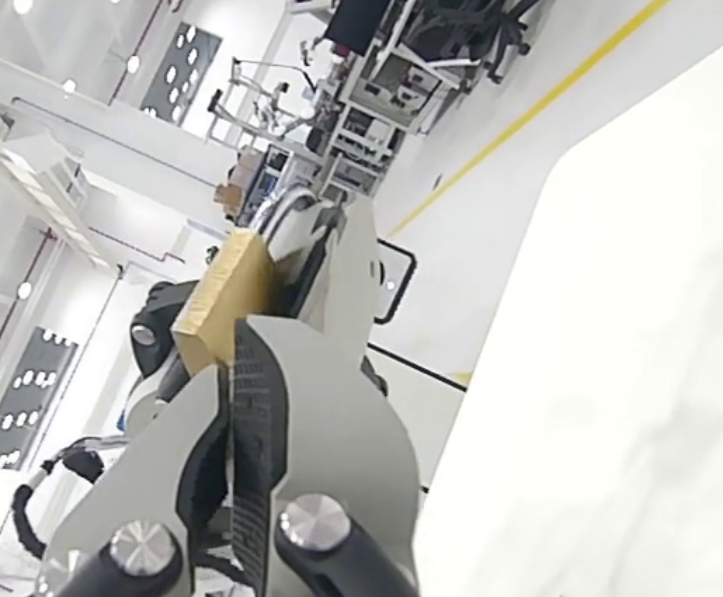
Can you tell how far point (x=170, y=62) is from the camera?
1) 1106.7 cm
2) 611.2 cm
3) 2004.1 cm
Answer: 2
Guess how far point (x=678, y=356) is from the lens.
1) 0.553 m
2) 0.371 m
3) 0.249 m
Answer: 2
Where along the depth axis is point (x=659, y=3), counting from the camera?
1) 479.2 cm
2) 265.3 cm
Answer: 2
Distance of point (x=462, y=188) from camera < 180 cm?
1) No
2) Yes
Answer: 1
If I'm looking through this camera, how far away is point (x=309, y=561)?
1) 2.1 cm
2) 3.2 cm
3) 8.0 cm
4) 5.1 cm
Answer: 3
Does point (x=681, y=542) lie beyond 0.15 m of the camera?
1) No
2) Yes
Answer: 2
